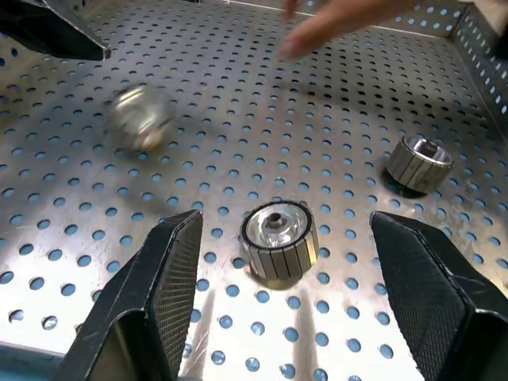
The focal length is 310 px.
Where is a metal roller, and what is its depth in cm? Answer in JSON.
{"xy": [421, 164], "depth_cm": 19.6}
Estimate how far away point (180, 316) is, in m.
0.076
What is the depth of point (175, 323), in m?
0.071
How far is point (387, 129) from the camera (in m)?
0.257
